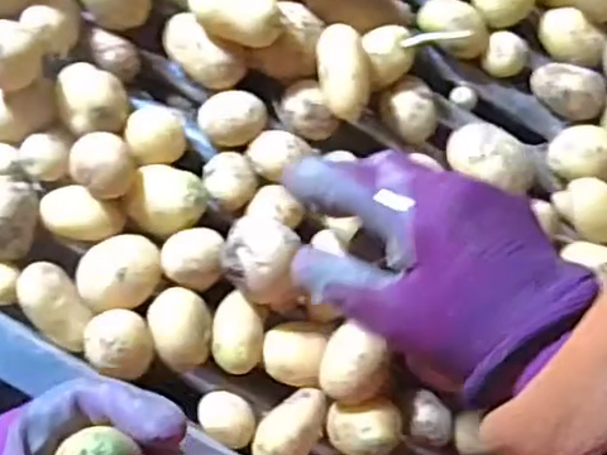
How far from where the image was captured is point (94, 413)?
0.329m

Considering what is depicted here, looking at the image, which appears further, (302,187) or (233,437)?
(233,437)

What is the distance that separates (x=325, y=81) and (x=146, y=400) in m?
0.214

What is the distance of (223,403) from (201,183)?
12.5 centimetres

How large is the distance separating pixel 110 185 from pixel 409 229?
0.614 ft

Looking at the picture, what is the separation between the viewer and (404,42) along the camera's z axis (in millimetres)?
456

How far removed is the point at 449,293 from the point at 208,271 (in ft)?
0.546

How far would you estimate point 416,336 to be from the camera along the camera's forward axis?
32.1 centimetres

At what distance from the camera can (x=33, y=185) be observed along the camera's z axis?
43.9 cm

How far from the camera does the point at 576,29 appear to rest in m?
0.492

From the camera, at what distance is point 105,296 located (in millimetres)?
429

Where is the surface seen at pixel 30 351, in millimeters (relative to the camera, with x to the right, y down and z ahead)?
(-141, 65, 393)

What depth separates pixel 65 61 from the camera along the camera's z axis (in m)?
0.446

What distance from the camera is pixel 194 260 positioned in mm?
432

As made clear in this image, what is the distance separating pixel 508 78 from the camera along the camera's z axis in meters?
0.500

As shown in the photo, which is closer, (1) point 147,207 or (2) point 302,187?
(2) point 302,187

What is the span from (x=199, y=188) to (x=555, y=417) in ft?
0.768

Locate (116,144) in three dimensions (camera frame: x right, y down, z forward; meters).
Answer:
(-0.104, -0.045, 0.430)

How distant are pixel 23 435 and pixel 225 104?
223mm

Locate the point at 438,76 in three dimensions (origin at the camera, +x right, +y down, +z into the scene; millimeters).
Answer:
(85, -96, 508)
